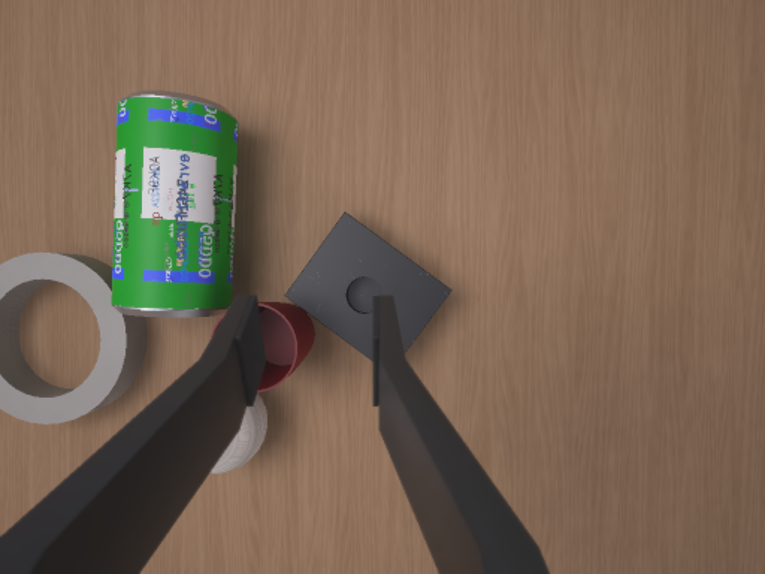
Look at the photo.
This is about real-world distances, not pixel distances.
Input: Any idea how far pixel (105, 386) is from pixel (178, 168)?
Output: around 150 millimeters
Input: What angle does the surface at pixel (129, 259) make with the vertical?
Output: around 72 deg
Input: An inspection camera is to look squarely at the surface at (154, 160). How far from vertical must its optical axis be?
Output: around 6 deg
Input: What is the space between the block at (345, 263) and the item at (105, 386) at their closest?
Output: around 104 millimeters
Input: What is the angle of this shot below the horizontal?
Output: around 86 deg
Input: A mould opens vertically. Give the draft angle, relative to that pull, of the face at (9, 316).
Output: around 0 deg
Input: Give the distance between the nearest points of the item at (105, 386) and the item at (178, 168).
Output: around 9 millimeters
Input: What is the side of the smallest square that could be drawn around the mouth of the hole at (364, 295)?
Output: around 22 millimeters
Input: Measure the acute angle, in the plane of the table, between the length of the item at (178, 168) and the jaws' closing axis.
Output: around 87 deg
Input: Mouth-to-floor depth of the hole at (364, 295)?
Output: around 8 millimeters
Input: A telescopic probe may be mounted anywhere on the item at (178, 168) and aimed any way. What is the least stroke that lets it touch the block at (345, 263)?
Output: around 33 millimeters
